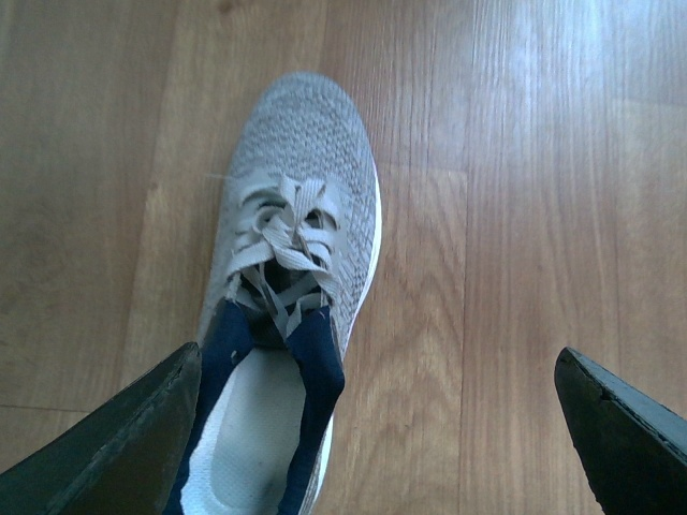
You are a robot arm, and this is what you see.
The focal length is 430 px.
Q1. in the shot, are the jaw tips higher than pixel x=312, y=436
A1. yes

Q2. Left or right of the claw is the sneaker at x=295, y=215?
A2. left

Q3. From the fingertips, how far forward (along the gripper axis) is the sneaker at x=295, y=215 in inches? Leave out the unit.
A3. 3.5

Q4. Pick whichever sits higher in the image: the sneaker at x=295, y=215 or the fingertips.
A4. the sneaker at x=295, y=215

